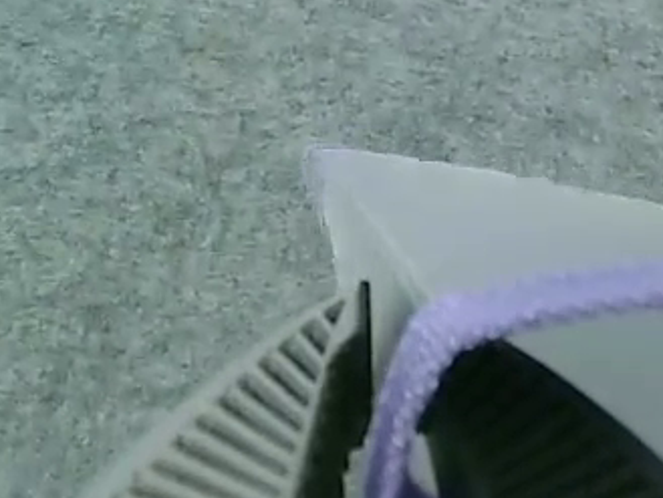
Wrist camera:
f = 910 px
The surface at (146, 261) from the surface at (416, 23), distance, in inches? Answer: 6.0 inches
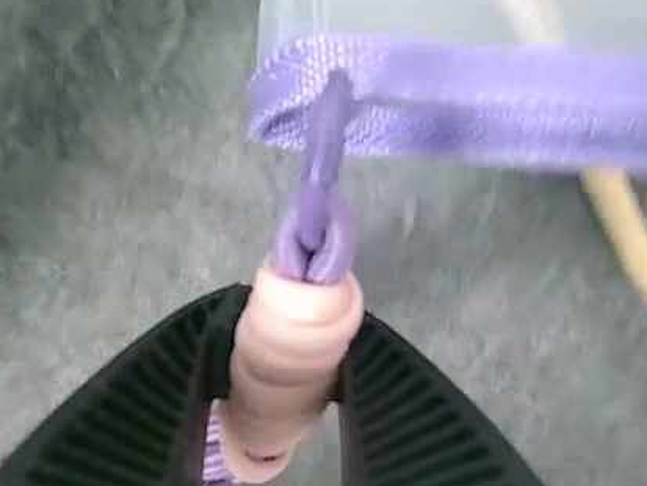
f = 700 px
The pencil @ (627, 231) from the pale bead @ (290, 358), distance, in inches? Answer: 6.0 inches
